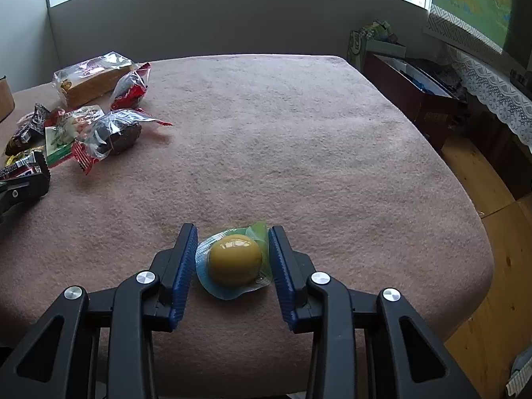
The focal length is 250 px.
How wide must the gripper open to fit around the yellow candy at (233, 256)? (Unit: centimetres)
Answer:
Looks like 2.5 centimeters.
